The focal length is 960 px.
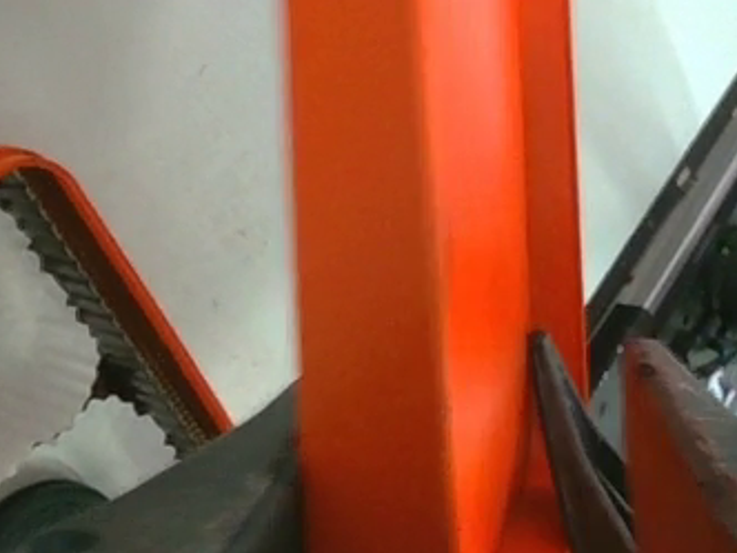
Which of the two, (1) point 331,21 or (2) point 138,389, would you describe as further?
(2) point 138,389

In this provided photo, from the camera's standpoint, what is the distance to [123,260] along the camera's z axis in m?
0.26

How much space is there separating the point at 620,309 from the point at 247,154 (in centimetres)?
24.9

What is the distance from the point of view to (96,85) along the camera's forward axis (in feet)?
1.02

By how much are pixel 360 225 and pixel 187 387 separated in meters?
0.20

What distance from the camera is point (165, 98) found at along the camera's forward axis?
32.6 cm

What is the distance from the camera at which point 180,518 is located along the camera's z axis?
92 mm

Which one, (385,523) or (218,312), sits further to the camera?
(218,312)

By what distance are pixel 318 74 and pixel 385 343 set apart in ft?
0.09

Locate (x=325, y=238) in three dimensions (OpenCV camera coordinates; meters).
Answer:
(-0.004, -0.004, 0.098)

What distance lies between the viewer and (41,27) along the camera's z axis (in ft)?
0.98

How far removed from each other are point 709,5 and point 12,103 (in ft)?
1.32

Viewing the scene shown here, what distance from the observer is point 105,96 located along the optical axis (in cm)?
31.3

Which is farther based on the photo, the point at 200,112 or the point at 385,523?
the point at 200,112

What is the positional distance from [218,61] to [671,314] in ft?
1.02

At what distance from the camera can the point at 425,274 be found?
0.314 feet

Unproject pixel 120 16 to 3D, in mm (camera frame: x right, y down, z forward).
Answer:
(-77, -83, 313)

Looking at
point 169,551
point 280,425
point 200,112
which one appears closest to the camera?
point 169,551

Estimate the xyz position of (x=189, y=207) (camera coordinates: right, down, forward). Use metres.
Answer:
(-0.059, -0.024, 0.337)

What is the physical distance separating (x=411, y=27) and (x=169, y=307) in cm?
25.8

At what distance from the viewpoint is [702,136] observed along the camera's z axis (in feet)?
1.81

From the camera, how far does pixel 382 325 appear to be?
9.7 centimetres

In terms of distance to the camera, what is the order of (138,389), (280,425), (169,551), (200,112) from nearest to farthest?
(169,551), (280,425), (138,389), (200,112)
